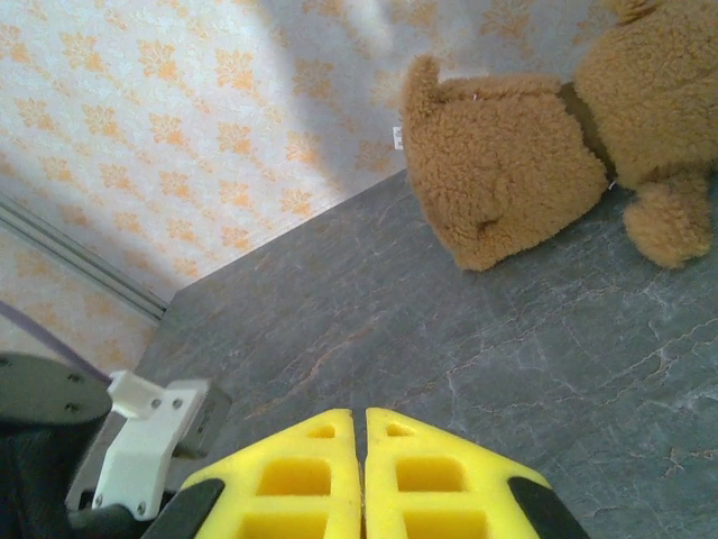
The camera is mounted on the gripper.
Query: Farther one, the surface at (127, 147) or the surface at (594, 453)?
Result: The surface at (127, 147).
Query: Seen from the camera, which is farther off, the surface at (390, 51) or the surface at (118, 511)?
Result: The surface at (390, 51).
Query: Tell me whether the surface at (473, 375) is closer to the camera than the surface at (688, 463).
Result: No.
Query: Distance of the surface at (143, 390) from the lens?
Result: 26.5 cm.
Query: How far is the surface at (688, 463) from the surface at (127, 147)?
Result: 69.7 cm.
Query: Say how far the surface at (118, 511) is from the surface at (473, 375).
Result: 23.3 cm.
